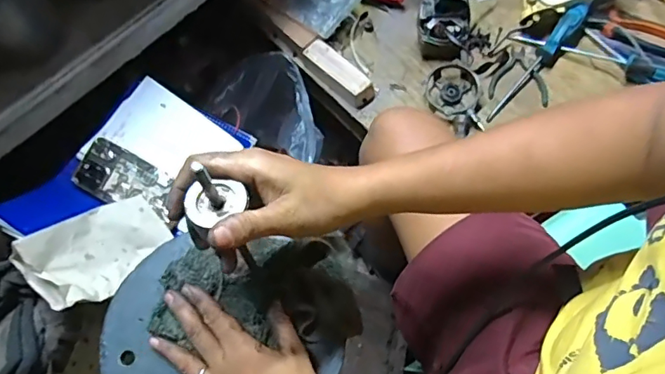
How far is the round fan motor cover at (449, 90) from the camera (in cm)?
80.4
